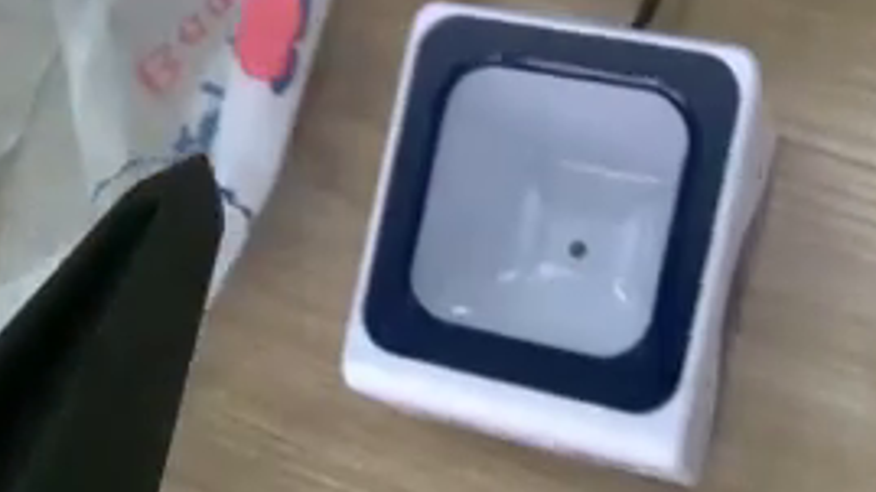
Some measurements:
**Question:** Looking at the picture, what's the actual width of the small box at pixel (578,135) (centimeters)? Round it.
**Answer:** 9 cm wide.

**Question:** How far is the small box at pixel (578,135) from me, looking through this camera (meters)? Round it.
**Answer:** Roughly 0.27 m.

